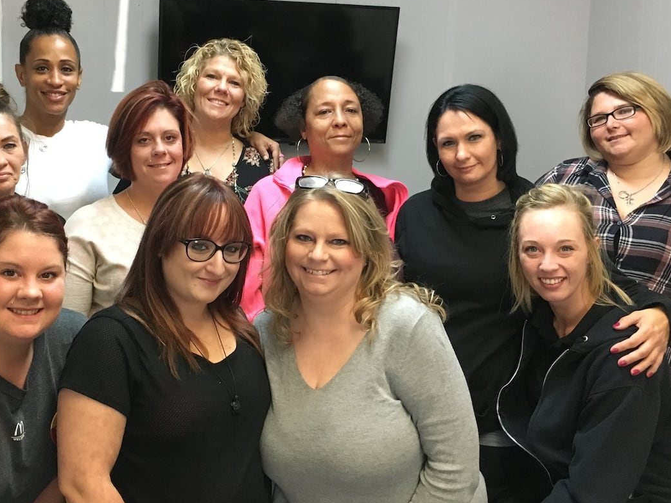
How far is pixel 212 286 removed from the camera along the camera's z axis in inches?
63.9

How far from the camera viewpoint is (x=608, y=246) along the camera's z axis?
7.71ft

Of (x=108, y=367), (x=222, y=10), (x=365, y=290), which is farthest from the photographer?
(x=222, y=10)

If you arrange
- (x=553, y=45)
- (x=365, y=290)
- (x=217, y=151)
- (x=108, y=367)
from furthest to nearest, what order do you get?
(x=553, y=45) > (x=217, y=151) > (x=365, y=290) > (x=108, y=367)

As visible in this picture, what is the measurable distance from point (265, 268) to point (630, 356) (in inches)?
34.1

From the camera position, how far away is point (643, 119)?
233 cm

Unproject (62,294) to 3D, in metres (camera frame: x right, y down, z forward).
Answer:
(-0.56, 0.09, 1.55)

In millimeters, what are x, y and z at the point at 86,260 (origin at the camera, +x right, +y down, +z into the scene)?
(-649, 24, 1975)

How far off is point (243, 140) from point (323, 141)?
0.47 m

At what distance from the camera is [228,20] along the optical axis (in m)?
3.95

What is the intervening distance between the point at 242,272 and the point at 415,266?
640mm

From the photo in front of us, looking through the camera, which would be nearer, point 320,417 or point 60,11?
point 320,417

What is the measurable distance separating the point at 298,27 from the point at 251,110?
4.83 ft

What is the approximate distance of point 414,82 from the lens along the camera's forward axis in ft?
14.6

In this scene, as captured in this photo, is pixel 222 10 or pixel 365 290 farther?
pixel 222 10

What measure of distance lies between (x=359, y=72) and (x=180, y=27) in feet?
3.29

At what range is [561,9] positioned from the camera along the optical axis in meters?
4.64

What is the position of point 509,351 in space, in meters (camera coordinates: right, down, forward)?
(0.47, 0.27, 2.13)

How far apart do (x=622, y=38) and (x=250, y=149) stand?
267 centimetres

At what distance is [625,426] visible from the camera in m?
1.82

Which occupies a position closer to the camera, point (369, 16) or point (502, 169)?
point (502, 169)

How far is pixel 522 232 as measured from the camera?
1.95m

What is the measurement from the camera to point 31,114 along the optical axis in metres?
2.72
